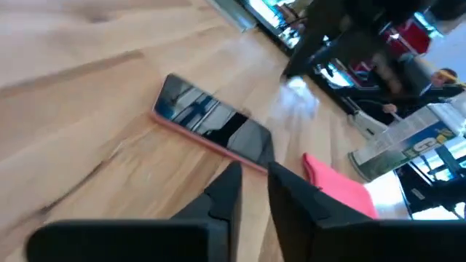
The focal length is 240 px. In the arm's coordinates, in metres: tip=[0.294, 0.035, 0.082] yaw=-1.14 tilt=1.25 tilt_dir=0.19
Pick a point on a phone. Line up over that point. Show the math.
Phone: pixel (215, 132)
Spot straight below the gripper: (170, 240)
Error right in the picture ≈ 0.023 m
Error up in the picture ≈ 0.116 m
Picture right, in the arm's axes = (cos(yaw), sin(yaw)) = (cos(-1.14), sin(-1.14)) = (0.418, -0.909)
Picture up, in the arm's axes = (-sin(yaw), cos(yaw)) = (0.909, 0.418)
Move = error right × picture right + error up × picture up = 0.023 × (0.418, -0.909) + 0.116 × (0.909, 0.418) = (0.115, 0.028) m
Target = tip + move = (0.294, 0.035) + (0.115, 0.028) = (0.409, 0.063) m
Distance to move = √(0.115² + 0.028²) = 0.118 m
Lined up before moving (within 0.02 m)? 0.118 ≥ 0.02, so no
